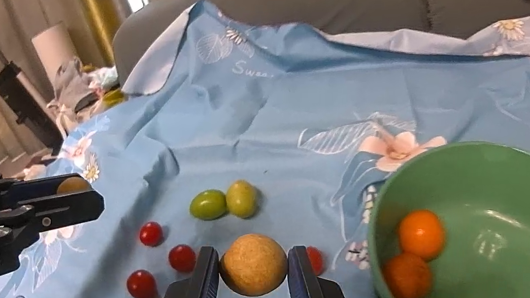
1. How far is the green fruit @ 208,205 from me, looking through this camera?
13.4 in
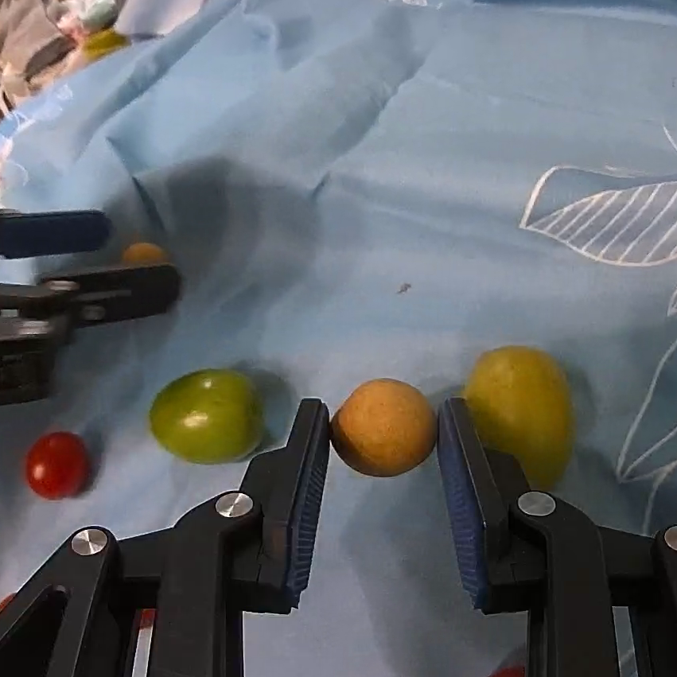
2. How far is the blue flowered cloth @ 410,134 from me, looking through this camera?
8.9 in
